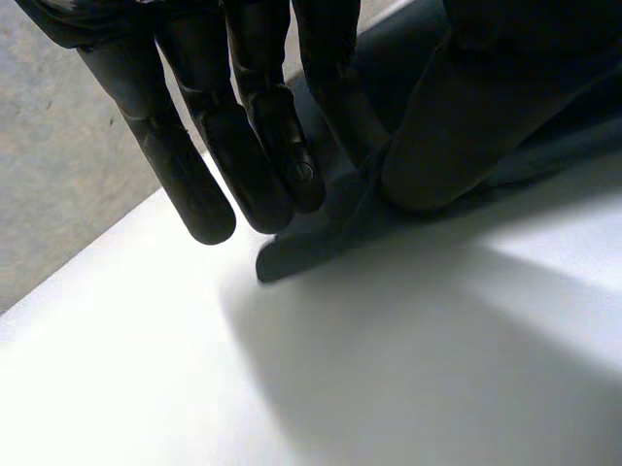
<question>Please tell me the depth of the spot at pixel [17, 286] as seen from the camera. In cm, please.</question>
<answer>47.4 cm</answer>
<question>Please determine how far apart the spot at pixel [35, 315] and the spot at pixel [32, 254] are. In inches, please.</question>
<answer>4.1 in</answer>
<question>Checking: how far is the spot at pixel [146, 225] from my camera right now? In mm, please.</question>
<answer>440 mm</answer>
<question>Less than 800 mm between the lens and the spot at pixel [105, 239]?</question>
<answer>yes</answer>
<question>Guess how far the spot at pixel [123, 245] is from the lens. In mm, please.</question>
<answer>430 mm</answer>
